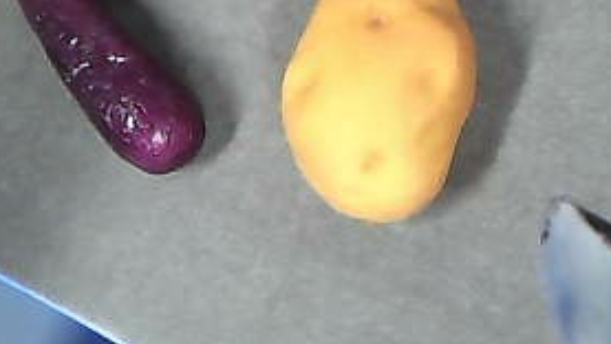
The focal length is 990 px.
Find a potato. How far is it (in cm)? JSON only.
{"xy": [382, 76], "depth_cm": 32.3}
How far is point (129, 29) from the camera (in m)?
0.431
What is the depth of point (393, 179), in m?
0.324
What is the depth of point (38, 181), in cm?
42.2
